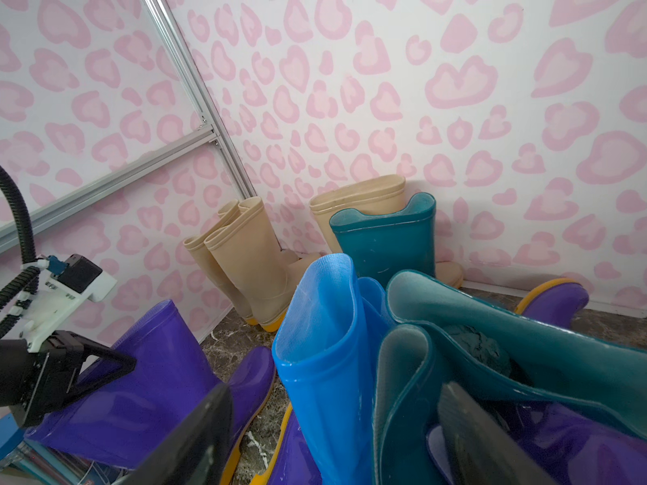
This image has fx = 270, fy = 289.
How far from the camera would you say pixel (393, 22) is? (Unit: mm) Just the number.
417
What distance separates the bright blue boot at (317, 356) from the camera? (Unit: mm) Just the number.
162
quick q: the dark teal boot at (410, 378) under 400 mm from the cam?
yes
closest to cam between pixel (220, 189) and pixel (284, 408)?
pixel (284, 408)
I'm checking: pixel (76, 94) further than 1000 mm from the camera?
no
